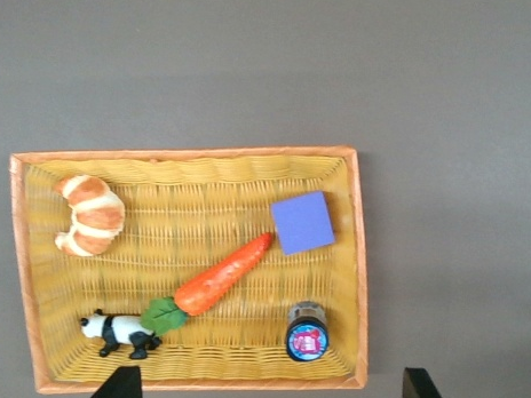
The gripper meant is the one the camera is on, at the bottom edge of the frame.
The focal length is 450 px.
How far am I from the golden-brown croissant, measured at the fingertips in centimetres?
approximately 42.1 cm
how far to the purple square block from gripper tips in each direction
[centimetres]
1.4 cm right / 3.7 cm up / 34.1 cm forward
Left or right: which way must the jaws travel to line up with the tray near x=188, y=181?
left
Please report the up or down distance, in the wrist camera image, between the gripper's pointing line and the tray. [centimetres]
8.4 cm up
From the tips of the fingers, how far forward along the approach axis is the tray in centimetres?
approximately 38.9 cm
